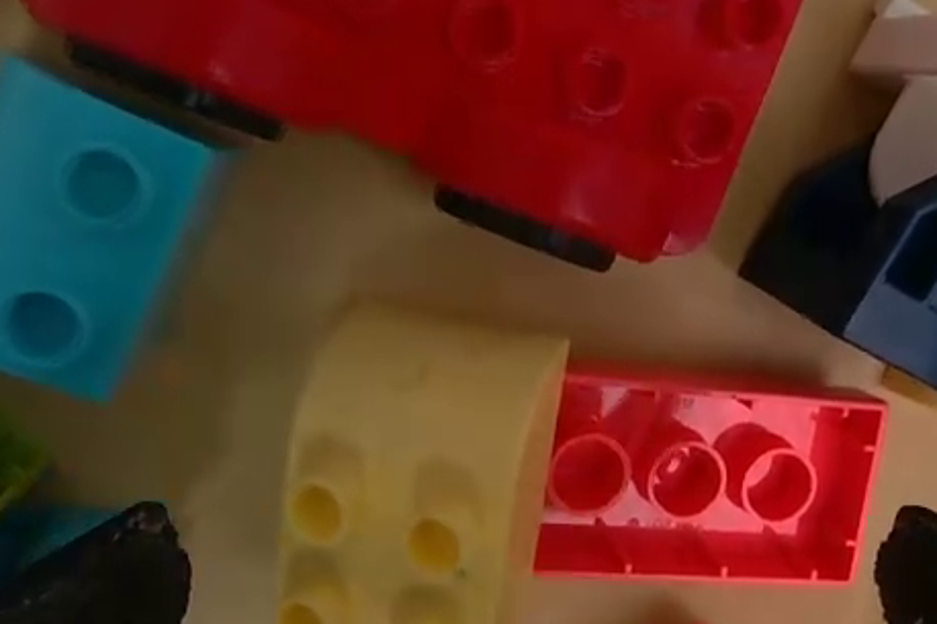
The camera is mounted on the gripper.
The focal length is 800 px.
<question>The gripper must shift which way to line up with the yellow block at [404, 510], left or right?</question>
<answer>Left.</answer>
